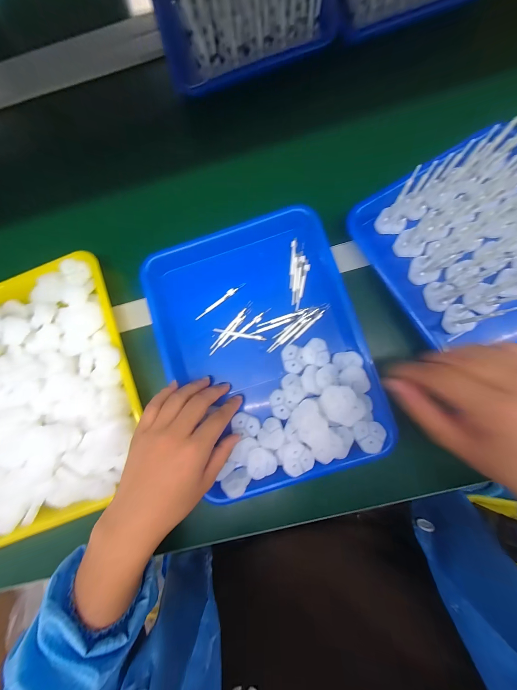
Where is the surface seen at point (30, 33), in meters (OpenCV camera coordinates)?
(-0.755, -1.031, 0.846)

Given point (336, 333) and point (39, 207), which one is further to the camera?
point (39, 207)

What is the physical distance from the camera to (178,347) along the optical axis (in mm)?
342

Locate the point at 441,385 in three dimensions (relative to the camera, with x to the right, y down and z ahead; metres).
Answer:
(0.149, 0.033, 0.208)

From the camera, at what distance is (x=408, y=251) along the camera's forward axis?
0.332 meters

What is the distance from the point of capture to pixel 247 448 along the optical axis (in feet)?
1.043

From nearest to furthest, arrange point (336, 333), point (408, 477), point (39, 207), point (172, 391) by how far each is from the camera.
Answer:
point (172, 391)
point (336, 333)
point (408, 477)
point (39, 207)

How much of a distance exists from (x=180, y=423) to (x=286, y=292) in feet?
0.694

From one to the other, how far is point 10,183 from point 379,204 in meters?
0.969

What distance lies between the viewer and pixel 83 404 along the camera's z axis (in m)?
0.328

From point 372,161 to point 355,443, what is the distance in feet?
2.362

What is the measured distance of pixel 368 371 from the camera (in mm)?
305

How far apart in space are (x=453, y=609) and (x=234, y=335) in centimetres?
33.8

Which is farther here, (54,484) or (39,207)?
(39,207)

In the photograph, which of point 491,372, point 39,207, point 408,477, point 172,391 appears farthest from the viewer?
point 39,207

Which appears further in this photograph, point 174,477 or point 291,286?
point 291,286

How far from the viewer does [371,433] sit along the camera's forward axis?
0.301m

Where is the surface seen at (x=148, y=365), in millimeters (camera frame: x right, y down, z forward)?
(-153, 28, 355)

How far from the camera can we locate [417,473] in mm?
366

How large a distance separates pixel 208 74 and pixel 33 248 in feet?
2.560

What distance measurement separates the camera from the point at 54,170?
76.9 cm

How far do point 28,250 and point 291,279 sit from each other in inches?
36.85

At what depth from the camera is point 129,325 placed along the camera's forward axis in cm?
36.3
